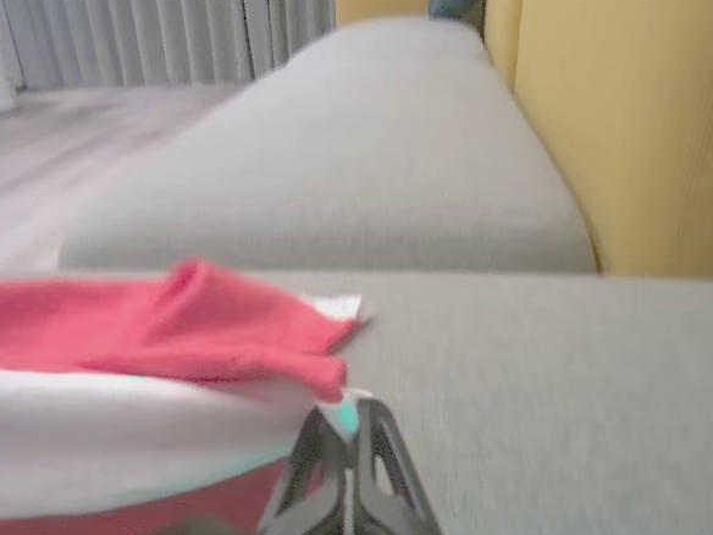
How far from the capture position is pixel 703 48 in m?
0.466

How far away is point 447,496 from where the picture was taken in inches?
8.10

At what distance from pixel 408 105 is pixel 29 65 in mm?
3703

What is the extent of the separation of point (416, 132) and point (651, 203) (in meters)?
0.332

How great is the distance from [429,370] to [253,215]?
37.4 centimetres

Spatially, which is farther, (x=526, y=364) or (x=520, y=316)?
(x=520, y=316)

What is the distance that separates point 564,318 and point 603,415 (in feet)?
0.299

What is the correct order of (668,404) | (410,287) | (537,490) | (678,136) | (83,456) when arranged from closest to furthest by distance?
(83,456) < (537,490) < (668,404) < (410,287) < (678,136)

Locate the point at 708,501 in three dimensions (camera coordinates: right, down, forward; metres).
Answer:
(0.124, 0.082, 0.202)

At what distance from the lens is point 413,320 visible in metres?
0.330

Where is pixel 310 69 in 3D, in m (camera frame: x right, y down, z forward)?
(-0.103, -0.434, 1.430)

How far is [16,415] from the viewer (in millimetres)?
100

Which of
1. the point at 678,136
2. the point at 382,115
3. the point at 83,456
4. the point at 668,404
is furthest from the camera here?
the point at 382,115

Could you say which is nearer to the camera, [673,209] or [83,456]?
[83,456]

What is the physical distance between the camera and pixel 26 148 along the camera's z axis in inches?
99.00

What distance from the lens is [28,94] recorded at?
3745mm

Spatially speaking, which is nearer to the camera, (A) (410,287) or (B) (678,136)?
(A) (410,287)

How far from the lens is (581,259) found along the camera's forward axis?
594 mm

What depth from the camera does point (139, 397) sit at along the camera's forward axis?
0.102 m

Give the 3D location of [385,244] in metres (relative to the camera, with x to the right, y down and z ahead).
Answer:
(0.027, -0.020, 0.582)

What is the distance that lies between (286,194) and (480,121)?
36.7 cm

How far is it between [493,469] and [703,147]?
0.375m

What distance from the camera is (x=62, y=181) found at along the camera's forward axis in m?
2.053
